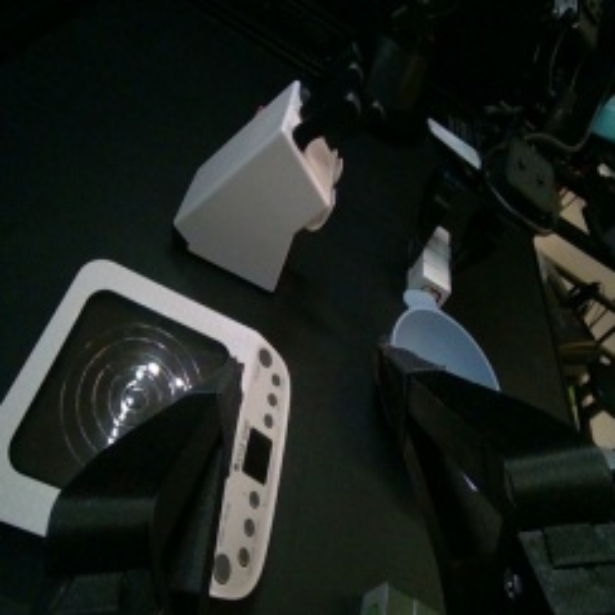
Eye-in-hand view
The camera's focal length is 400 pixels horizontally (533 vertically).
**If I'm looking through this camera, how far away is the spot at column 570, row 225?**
69.6 cm

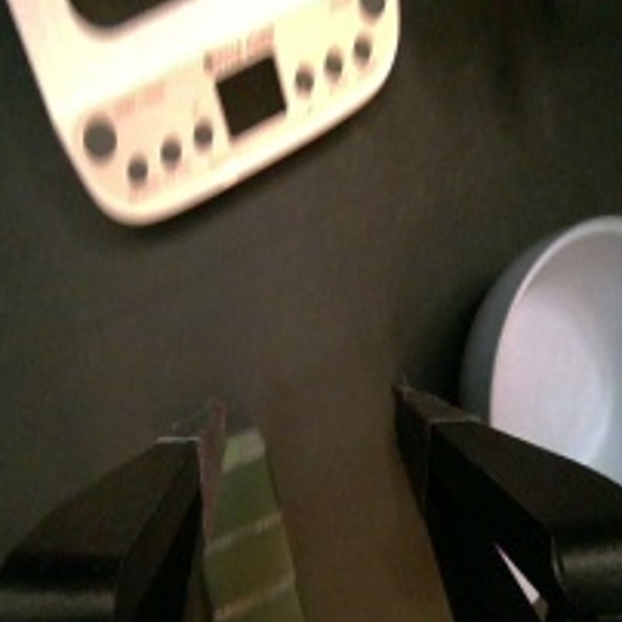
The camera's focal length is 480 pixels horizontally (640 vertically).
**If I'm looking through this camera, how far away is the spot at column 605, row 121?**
30.9 cm

